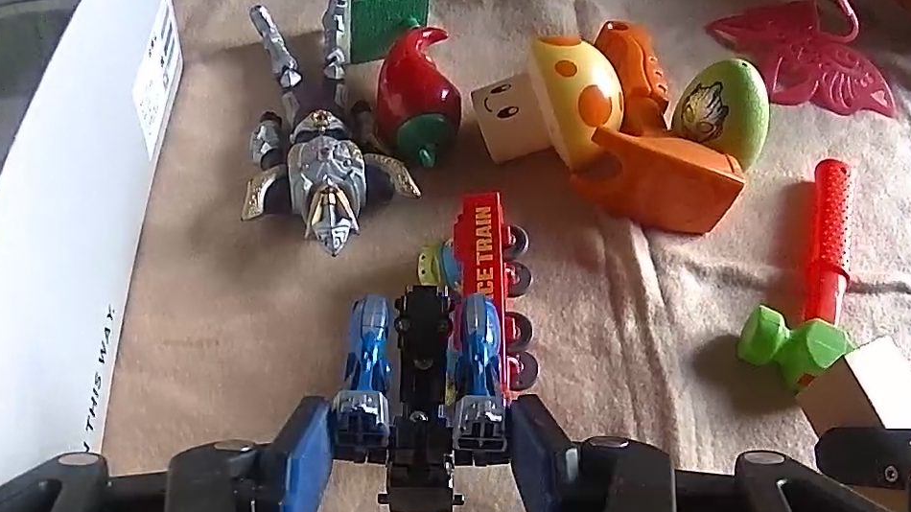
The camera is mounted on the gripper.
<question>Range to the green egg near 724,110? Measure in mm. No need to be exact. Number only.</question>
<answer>305</answer>
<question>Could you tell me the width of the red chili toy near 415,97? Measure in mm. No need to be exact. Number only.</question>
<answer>40</answer>
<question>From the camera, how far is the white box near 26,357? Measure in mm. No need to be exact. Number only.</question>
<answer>183</answer>
